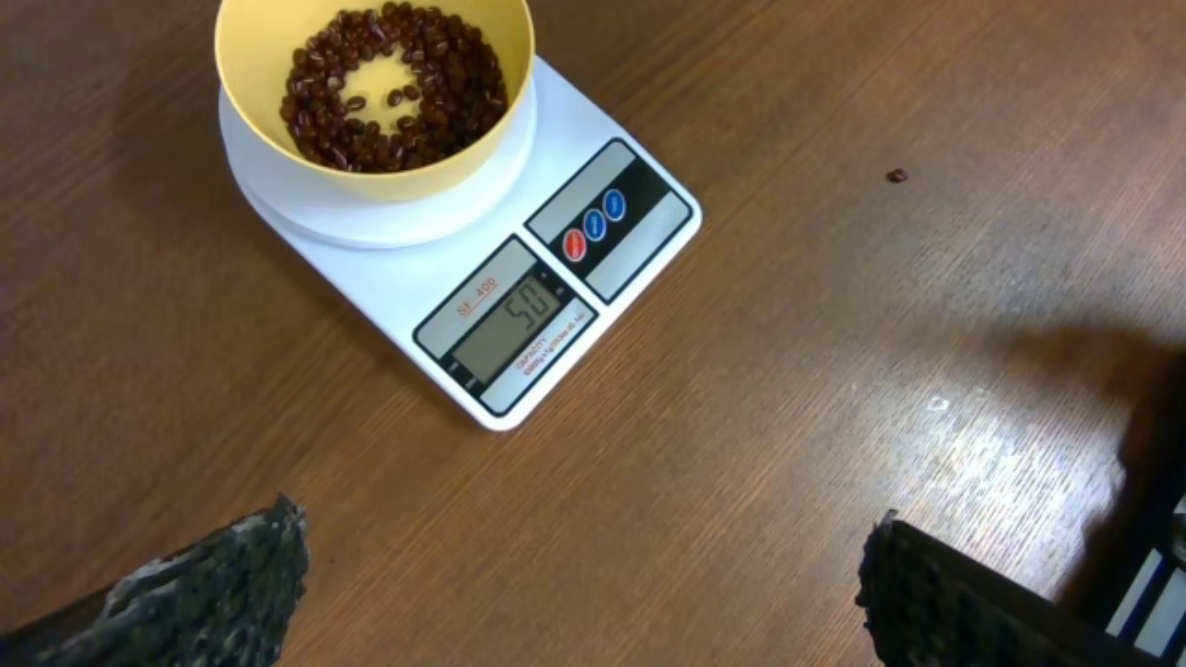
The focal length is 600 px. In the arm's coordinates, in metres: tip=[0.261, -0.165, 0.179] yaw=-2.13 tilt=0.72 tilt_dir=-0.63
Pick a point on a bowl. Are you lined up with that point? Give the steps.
Bowl: pixel (265, 28)
Going straight down, the gripper lands at: (561, 512)
Gap right in the picture ≈ -0.126 m
Gap up in the picture ≈ 0.189 m
Picture right, in the arm's axes = (cos(yaw), sin(yaw)) = (cos(-2.13), sin(-2.13)) = (-0.531, -0.848)
Picture up, in the arm's axes = (-sin(yaw), cos(yaw)) = (0.848, -0.531)
Move = gap right × picture right + gap up × picture up = -0.126 × (-0.531, -0.848) + 0.189 × (0.848, -0.531) = (0.227, 0.006) m
Goal = tip + move = (0.261, -0.165) + (0.227, 0.006) = (0.488, -0.159) m
Length of the move = √(0.227² + 0.006²) = 0.227 m
Lined up (within 0.02 m)? 0.227 ≥ 0.02, so no
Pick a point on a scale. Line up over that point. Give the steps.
Scale: pixel (495, 269)
Going straight down, the gripper lands at: (561, 512)
Gap right in the picture ≈ -0.034 m
Gap up in the picture ≈ 0.109 m
Picture right, in the arm's axes = (cos(yaw), sin(yaw)) = (cos(-2.13), sin(-2.13)) = (-0.531, -0.848)
Picture up, in the arm's axes = (-sin(yaw), cos(yaw)) = (0.848, -0.531)
Move = gap right × picture right + gap up × picture up = -0.034 × (-0.531, -0.848) + 0.109 × (0.848, -0.531) = (0.110, -0.029) m
Goal = tip + move = (0.261, -0.165) + (0.110, -0.029) = (0.371, -0.194) m
Length of the move = √(0.110² + (-0.029)²) = 0.114 m
Already lined up (within 0.02 m)? 0.114 ≥ 0.02, so no
